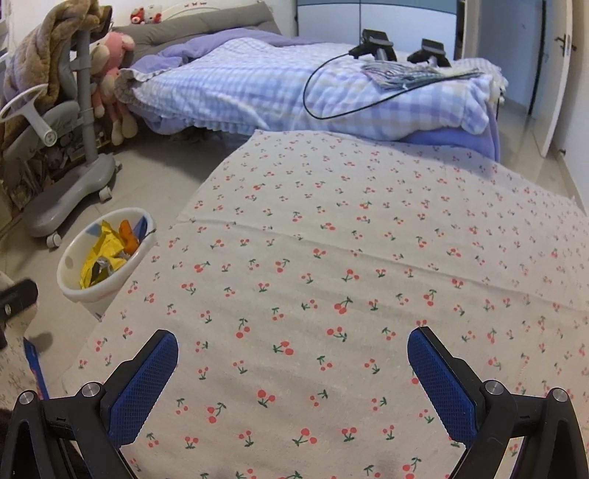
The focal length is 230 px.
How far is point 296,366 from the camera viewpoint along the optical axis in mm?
182

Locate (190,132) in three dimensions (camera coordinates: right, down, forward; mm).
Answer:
(-594, -644, 1287)

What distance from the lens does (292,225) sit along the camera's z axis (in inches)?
11.68

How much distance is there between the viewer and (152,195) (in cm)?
96.7

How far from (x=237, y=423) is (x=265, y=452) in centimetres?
3.0

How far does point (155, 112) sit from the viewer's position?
102.2 centimetres

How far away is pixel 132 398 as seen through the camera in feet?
0.20

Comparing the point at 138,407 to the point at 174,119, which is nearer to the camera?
the point at 138,407

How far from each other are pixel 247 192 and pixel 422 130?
34.4cm

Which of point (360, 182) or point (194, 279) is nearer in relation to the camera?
point (194, 279)

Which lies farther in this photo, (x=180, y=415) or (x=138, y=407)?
(x=180, y=415)

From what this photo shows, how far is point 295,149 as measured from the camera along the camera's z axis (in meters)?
0.44

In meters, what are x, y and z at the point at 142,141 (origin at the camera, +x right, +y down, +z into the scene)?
(-1.089, -0.744, 1.504)

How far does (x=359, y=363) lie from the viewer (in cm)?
18.0

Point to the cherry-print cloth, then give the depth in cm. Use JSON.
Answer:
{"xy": [349, 258], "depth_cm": 25.6}

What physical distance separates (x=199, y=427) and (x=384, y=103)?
52.2cm

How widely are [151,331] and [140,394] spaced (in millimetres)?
163

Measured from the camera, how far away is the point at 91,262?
1.036 feet
